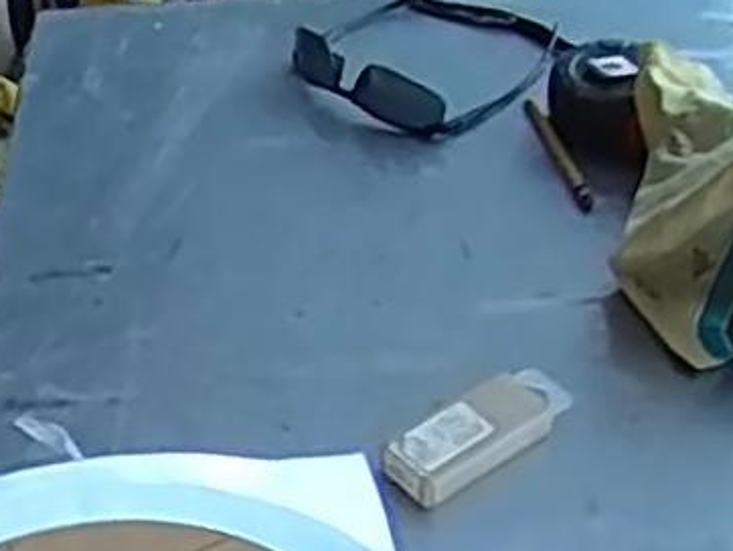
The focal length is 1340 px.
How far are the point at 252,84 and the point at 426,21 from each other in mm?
154

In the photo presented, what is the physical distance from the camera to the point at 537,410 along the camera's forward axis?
2.137 feet

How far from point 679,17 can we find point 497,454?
1.523 feet

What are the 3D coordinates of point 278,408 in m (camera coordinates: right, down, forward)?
(-0.044, 0.066, 0.672)

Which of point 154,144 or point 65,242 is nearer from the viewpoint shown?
point 65,242

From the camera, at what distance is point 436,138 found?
0.850 meters

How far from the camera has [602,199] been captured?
0.817 m

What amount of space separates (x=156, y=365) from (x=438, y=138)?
0.843 ft

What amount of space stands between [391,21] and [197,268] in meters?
0.303

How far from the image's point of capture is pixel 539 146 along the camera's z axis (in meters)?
0.849

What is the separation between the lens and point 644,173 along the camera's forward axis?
78.5 cm

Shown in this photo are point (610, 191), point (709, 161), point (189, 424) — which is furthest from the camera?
point (610, 191)

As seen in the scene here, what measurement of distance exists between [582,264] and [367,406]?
6.36 inches

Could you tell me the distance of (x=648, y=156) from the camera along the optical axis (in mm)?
784

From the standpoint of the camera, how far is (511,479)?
63.7 cm

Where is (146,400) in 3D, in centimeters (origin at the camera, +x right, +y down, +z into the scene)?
(-11.1, 6.3, 67.7)

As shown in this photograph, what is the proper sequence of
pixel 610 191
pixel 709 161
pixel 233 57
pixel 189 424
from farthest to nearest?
pixel 233 57 > pixel 610 191 > pixel 709 161 > pixel 189 424

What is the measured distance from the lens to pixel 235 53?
927mm

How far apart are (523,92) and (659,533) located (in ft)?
1.190

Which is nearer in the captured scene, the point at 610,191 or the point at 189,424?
the point at 189,424

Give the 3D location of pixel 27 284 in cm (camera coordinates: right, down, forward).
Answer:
(-18.7, 0.5, 73.2)

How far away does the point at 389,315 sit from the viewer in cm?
72.0

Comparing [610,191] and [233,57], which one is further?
[233,57]
